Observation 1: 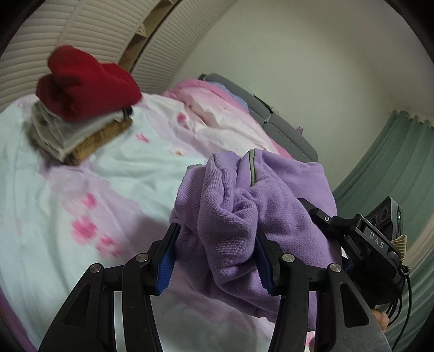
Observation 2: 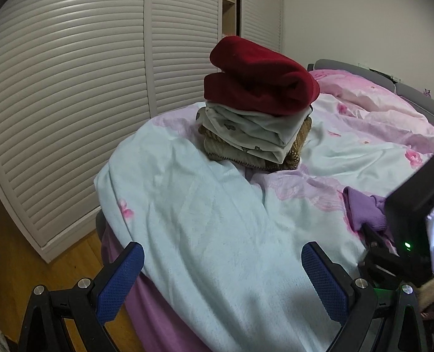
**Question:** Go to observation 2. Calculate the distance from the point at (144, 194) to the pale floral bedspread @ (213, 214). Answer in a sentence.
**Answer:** A string stretched from the point at (144, 194) to the pale floral bedspread @ (213, 214) would measure 13.5 centimeters.

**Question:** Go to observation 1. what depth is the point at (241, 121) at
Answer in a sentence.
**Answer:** The camera depth at the point at (241, 121) is 71.8 centimeters.

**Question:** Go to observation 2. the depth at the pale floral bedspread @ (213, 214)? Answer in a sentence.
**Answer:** The pale floral bedspread @ (213, 214) lies at roughly 20.9 centimeters from the camera.

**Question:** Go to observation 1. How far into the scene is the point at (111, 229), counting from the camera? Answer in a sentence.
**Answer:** The distance between the lens and the point at (111, 229) is 21.2 centimeters.

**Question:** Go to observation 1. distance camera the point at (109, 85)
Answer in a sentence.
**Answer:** The range from the camera to the point at (109, 85) is 22.0 centimeters.

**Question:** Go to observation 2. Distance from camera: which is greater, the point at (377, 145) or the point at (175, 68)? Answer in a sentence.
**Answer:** Between the point at (377, 145) and the point at (175, 68), the one lying at greater depth is the point at (175, 68).

